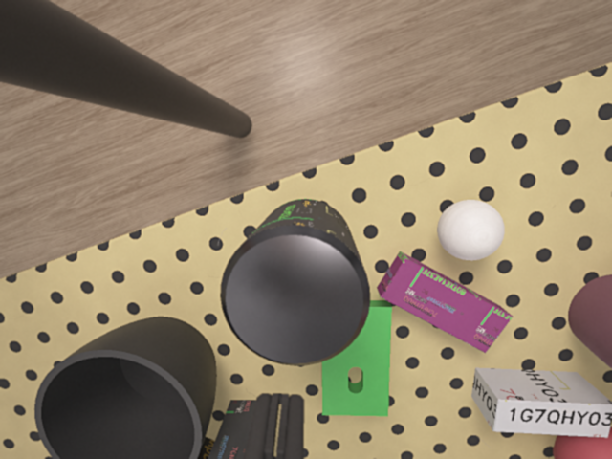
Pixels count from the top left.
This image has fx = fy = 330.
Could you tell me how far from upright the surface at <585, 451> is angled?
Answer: 13 degrees.
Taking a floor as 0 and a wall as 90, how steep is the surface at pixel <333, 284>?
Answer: 0 degrees.
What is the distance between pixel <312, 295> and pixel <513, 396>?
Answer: 20.0 cm.
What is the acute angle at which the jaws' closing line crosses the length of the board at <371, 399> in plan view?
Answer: 88 degrees.
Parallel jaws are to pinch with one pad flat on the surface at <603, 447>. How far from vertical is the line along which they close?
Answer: 74 degrees.
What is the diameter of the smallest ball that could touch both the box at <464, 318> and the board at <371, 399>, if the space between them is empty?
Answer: 0.5 cm.
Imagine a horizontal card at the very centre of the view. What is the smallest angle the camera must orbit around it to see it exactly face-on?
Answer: 13 degrees.
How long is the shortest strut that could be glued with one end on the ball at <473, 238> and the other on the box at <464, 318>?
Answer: 1.8 cm.
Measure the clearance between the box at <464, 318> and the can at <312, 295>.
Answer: 3.1 cm.
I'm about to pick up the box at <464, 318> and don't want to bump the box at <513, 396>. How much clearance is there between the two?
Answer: 2.6 cm.
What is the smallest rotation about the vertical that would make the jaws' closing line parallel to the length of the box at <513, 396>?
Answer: 0 degrees.
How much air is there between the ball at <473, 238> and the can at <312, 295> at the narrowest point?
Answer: 6.1 cm.
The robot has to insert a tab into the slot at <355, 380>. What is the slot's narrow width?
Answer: 1.3 cm.
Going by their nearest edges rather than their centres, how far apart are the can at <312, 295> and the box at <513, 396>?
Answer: 14.2 cm.
